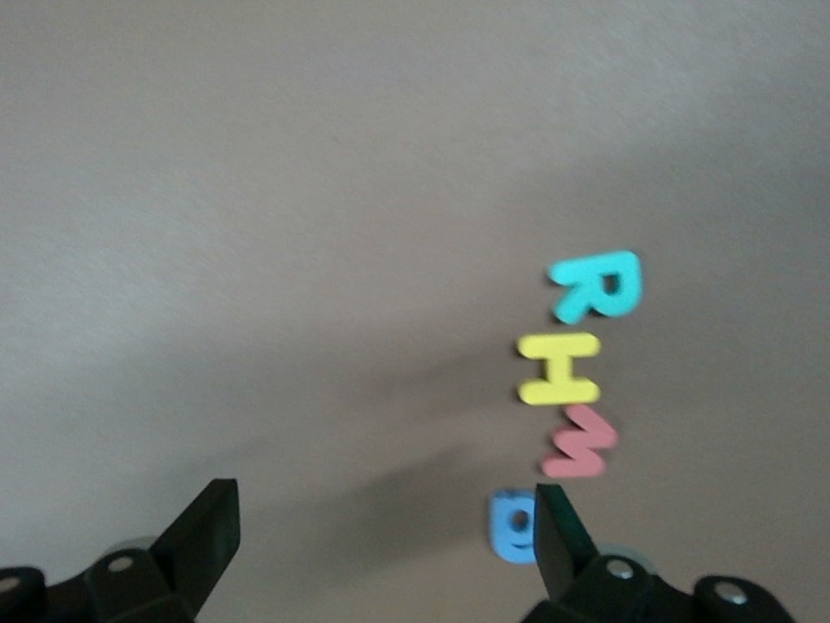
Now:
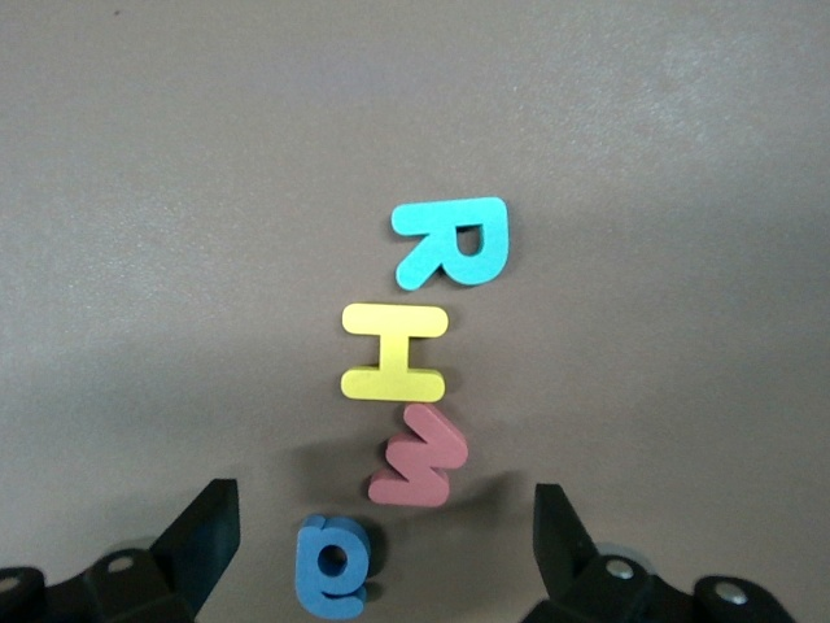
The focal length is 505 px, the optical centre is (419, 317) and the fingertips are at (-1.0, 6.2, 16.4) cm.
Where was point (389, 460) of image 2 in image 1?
[559, 445]
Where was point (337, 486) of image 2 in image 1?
[518, 466]
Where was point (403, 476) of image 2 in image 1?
[569, 456]
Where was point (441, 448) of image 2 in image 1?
[597, 435]
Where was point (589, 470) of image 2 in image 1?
[707, 445]
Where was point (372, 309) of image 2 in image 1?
[543, 339]
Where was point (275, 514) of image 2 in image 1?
[467, 489]
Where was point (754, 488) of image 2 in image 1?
out of view
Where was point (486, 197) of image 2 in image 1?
[622, 252]
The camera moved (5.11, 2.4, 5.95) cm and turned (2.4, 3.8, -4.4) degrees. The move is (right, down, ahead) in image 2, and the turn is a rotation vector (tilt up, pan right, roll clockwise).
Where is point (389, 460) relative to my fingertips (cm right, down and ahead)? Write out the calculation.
Same point in image 1: (559, 445)
Lens distortion: small
Corrected for the turn = (559, 445) rotated by (-2.4, -3.8, 4.4) degrees = (514, 475)
Parallax in x = 514 - 389 = 125 px
Pixels from centre = 514 - 419 = 95 px
Depth = (focal length × move right - pixels from centre × move ahead) / parallax = (505 × 5.11 - 95 × 5.95) / 125 = (2580.55 - 565.25) / 125 = 2015.3 / 125 = 16.1 cm
Right of the camera = (x - centre x) × depth / focal length = (389 - 419) × 16.1 / 505 = -1.0 cm
Down from the camera = (y - centre y) × depth / focal length = (460 - 317) × 16.1 / 505 = 4.6 cm
From the fingertips = (right, down, depth) - fingertips = (-1.0, 4.6, 16.1) - (-1.0, 6.2, 16.4) = (0.0, -1.6, -0.3) cm
Would the fingertips close on that exact spot? maybe
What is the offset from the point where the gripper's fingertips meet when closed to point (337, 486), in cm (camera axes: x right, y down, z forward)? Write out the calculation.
Same point in image 1: (518, 466)
Lens distortion: small
Corrected for the turn = (518, 466) rotated by (-2.4, -3.8, 4.4) degrees = (472, 494)
Parallax in x = 472 - 337 = 135 px
Pixels from centre = 472 - 419 = 53 px
Depth = (focal length × move right - pixels from centre × move ahead) / parallax = (505 × 5.11 - 53 × 5.95) / 135 = (2580.55 - 315.35) / 135 = 2265.2 / 135 = 16.8 cm
Right of the camera = (x - centre x) × depth / focal length = (337 - 419) × 16.8 / 505 = -2.7 cm
Down from the camera = (y - centre y) × depth / focal length = (486 - 317) × 16.8 / 505 = 5.6 cm
From the fingertips = (right, down, depth) - fingertips = (-2.7, 5.6, 16.8) - (-1.0, 6.2, 16.4) = (-1.7, -0.6, 0.4) cm
Would the fingertips close on that exact spot? yes
